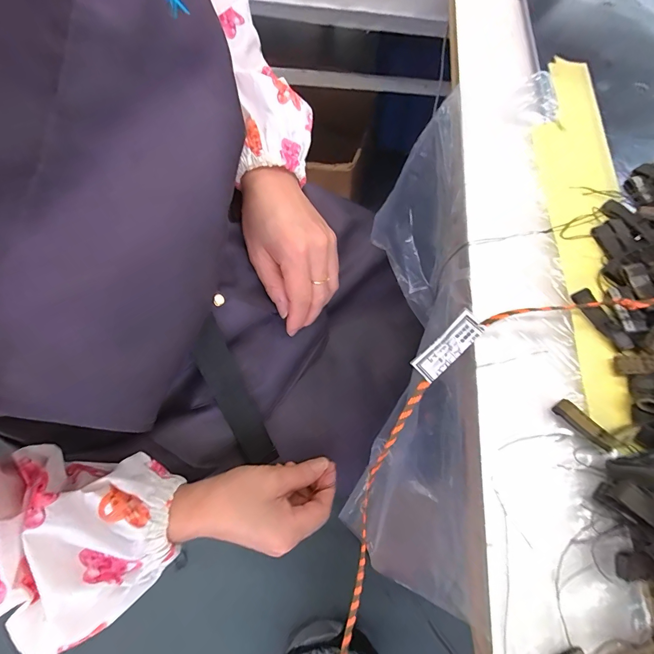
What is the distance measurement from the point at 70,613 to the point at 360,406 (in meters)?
0.248

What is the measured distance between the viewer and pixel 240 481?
0.853 ft

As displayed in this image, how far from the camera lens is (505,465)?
0.180 m

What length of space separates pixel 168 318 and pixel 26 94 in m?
0.102

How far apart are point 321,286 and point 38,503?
0.227 meters

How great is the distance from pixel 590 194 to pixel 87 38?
0.937ft

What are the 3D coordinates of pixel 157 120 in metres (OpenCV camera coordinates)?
(-0.081, -0.098, 0.170)

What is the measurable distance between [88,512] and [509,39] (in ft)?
1.669

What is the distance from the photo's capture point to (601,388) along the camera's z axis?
188mm

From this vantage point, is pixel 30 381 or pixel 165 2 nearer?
pixel 30 381

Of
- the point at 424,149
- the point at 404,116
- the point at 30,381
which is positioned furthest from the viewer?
the point at 404,116

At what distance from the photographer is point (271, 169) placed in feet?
0.890

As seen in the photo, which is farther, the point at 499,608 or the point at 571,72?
the point at 571,72

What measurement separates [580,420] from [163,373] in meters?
0.216

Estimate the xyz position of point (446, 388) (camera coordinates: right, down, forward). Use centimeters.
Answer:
(7.5, 3.8, 22.4)

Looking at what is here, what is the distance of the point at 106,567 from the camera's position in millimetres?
225

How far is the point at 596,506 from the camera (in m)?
0.165

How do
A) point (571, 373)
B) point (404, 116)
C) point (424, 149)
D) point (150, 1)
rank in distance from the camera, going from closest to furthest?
point (150, 1)
point (571, 373)
point (424, 149)
point (404, 116)

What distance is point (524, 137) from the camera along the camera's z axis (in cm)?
26.6

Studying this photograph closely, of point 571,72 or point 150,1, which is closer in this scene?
point 150,1

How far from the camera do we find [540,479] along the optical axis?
6.83 inches

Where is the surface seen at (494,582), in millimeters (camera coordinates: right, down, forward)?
(74, 113, 158)

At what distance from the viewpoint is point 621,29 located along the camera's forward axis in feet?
1.176
